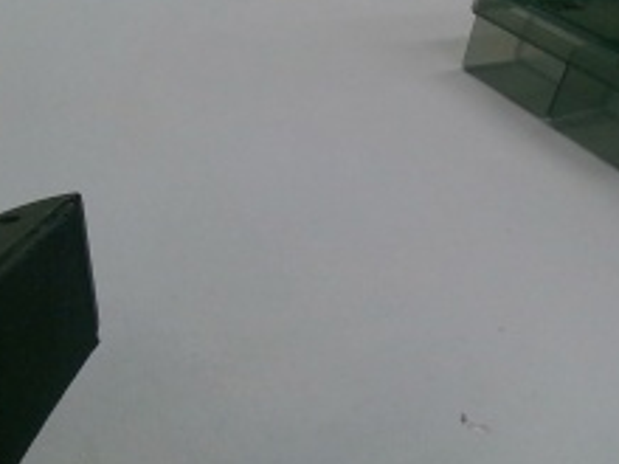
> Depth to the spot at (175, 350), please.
Somewhere near 16.3 cm.
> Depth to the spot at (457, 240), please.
Somewhere near 21.6 cm.
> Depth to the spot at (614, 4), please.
Somewhere near 34.5 cm.
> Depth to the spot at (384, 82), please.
Somewhere near 30.8 cm.
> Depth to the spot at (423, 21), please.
Somewhere near 38.9 cm.
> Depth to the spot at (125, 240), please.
Somewhere near 19.2 cm.
